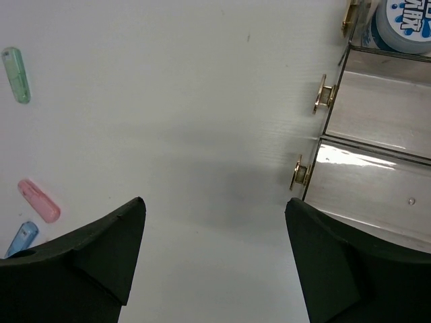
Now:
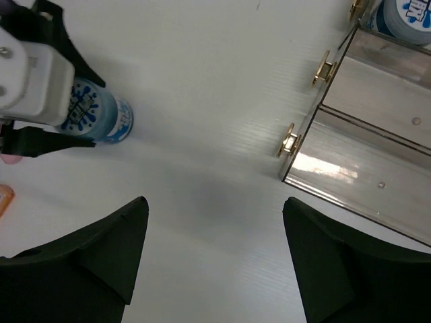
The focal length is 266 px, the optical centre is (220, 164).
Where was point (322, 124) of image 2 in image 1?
[334, 146]
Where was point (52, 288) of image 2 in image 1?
on the gripper
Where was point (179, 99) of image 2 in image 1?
[186, 142]
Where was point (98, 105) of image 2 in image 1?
moved
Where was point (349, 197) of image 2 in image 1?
[377, 217]
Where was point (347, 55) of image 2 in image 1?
[346, 71]
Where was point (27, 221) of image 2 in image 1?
hidden
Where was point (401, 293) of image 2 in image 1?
on the gripper
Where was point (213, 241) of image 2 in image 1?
[242, 277]
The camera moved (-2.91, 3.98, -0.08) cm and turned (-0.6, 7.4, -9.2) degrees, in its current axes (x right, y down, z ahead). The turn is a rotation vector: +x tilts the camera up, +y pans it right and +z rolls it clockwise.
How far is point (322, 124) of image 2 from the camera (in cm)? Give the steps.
Same point in image 1: (334, 146)
Lens distortion: small
With the camera's turn undone = (334, 146) rotated by (0.6, -7.4, 9.2) degrees = (297, 159)
Disparity in y = 159 - 124 = 35 px
Pixels from centre = 159 - 164 = -5 px
Depth = (focal length * move down - pixels from centre * move ahead) / disparity = (266 * 3.98 - (-5) * (-0.08)) / 35 = (1058.68 - 0.4) / 35 = 1058.28 / 35 = 30.2 cm
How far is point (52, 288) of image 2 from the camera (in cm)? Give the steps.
Same point in image 1: it moves with the camera, so can't triangulate
Depth ≈ 6.3 cm
